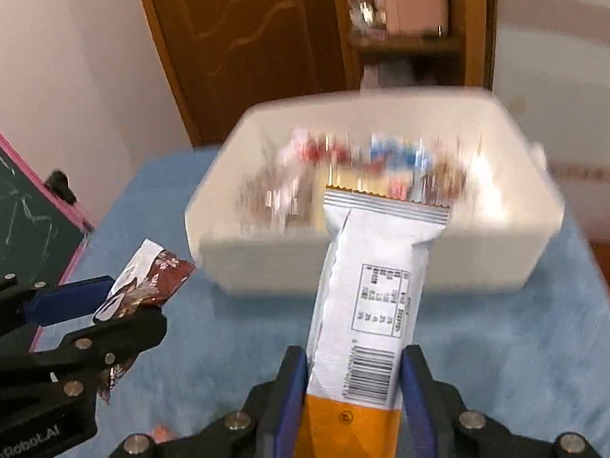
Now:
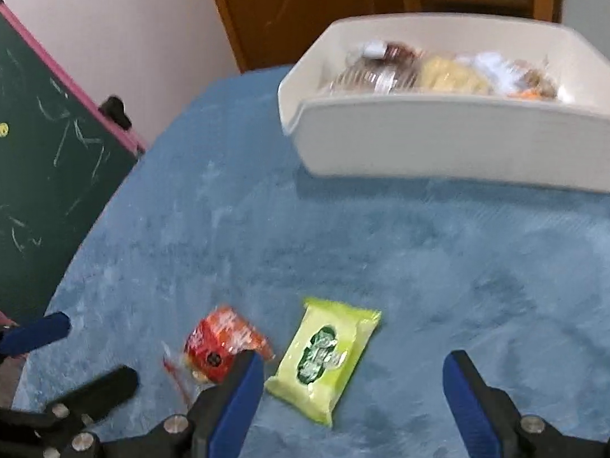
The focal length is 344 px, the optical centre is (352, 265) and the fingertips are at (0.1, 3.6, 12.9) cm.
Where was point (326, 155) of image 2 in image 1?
[235, 278]
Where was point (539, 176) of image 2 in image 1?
[440, 284]
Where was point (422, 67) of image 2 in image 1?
[320, 186]
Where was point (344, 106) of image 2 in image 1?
[241, 243]
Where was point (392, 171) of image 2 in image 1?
[299, 289]
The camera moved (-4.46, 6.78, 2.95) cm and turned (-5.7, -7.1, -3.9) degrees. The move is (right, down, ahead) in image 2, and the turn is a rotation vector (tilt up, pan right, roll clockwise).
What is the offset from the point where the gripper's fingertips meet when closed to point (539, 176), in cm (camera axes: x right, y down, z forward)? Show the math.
In image 1: (440, 284)
Lens distortion: too large to triangulate
Depth ≈ 24.4 cm
Right of the camera ≈ 15.3 cm
Down from the camera ≈ -7.3 cm
Offset = (right, down, depth) - fingertips = (15.3, -7.3, 24.4) - (0.1, 3.6, 12.9) = (15.2, -10.9, 11.5) cm
Is that point where the fingertips would close? no
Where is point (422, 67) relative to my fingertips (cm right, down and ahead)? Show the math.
In image 1: (320, 186)
Lens distortion: too large to triangulate
Depth ≈ 24.8 cm
Right of the camera ≈ 5.8 cm
Down from the camera ≈ -16.6 cm
Offset = (right, down, depth) - fingertips = (5.8, -16.6, 24.8) - (0.1, 3.6, 12.9) = (5.7, -20.2, 11.9) cm
Is that point where the fingertips would close? no
